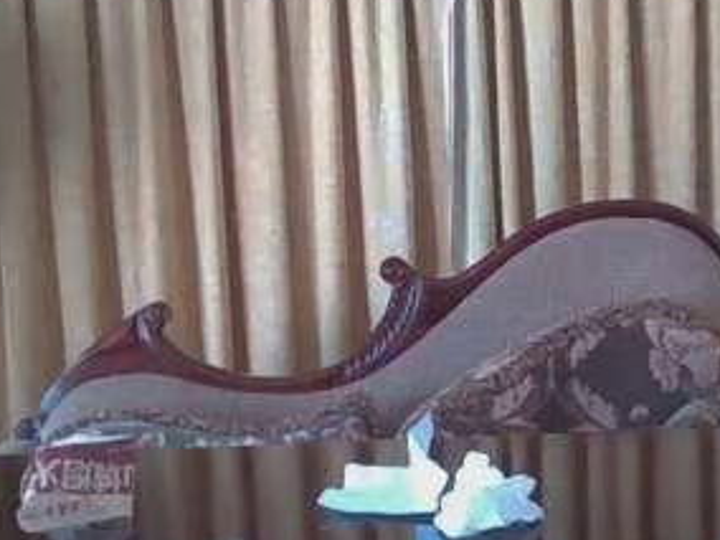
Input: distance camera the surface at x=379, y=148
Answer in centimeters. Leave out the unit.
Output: 277.8
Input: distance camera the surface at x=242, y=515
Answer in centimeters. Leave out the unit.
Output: 84.0
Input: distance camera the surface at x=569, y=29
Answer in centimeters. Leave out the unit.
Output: 278.1
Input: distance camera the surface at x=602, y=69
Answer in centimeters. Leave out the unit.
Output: 276.7
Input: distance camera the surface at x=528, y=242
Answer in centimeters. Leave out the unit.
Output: 225.3
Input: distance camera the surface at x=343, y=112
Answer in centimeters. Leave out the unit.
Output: 280.7
